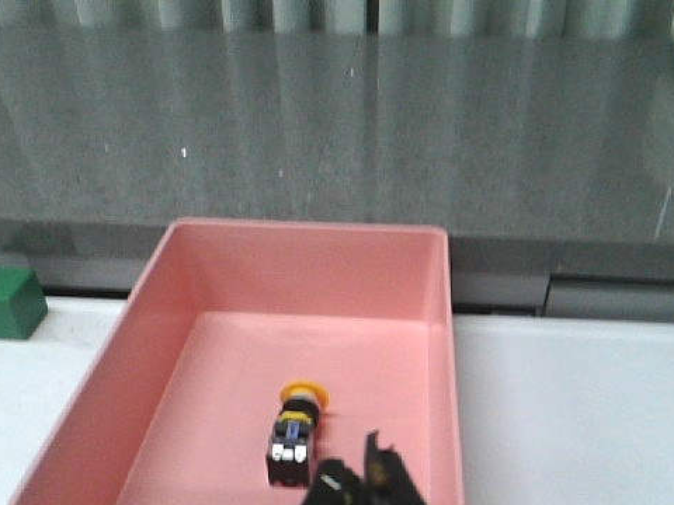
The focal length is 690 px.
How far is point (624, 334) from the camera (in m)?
0.637
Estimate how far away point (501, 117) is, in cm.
80.7
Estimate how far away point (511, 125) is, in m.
0.789
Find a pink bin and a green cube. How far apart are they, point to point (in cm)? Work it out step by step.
Pink bin: pixel (148, 501), depth ≈ 49.0 cm
Green cube: pixel (4, 302), depth ≈ 59.9 cm
Difference in the image plane ≈ 21.1 cm
Depth difference = 59.9 - 49.0 = 10.9 cm
Distance = sqrt(difference in the image plane^2 + depth difference^2) = sqrt(21.1^2 + 10.9^2) = 23.7 cm
